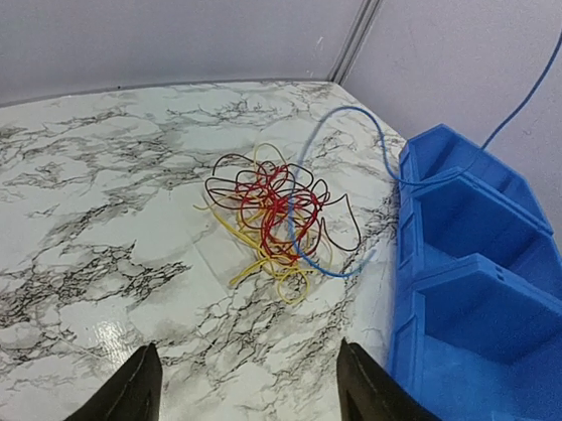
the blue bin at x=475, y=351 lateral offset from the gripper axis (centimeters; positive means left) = -26.4
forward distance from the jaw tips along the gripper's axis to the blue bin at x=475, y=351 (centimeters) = 13.2
